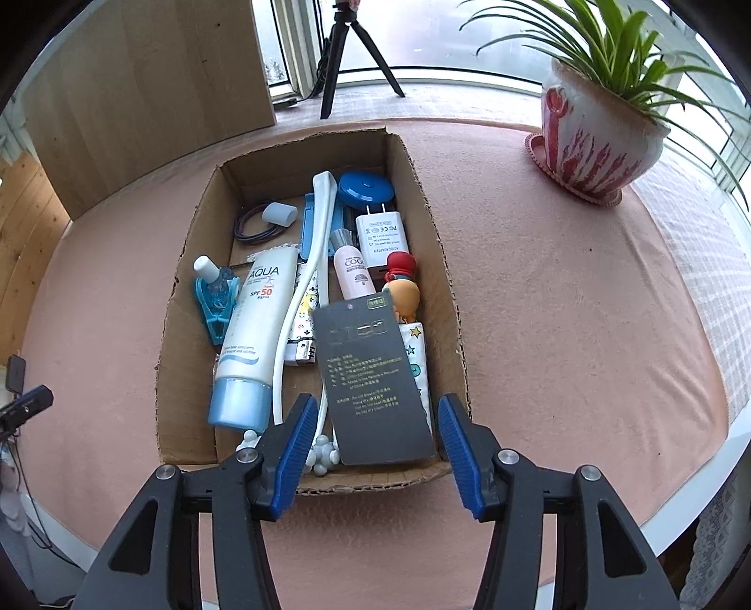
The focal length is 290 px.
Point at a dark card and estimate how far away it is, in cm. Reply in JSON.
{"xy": [376, 411], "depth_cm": 15.0}
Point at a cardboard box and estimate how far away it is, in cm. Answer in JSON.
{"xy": [280, 172], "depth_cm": 23.6}
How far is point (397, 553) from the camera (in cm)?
14.6
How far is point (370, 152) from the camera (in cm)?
23.0
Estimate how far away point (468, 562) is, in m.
0.139
